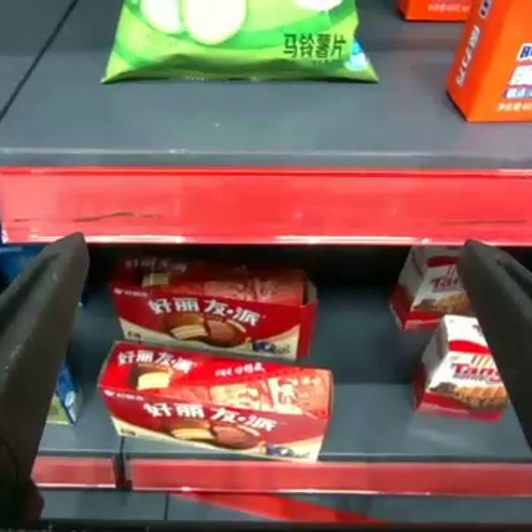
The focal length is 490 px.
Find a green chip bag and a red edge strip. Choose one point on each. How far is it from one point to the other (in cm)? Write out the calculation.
Green chip bag: pixel (231, 37), depth ≈ 27.7 cm
Red edge strip: pixel (349, 204), depth ≈ 25.4 cm
Difference across the image ≈ 11.7 cm
Depth difference = 27.7 − 25.4 = 2.3 cm
Distance = √(difference across the image² + depth difference²) = √(11.7² + 2.3²) = 11.9 cm
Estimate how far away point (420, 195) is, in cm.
25.2
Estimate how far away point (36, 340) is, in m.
0.090
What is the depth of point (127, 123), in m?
0.274
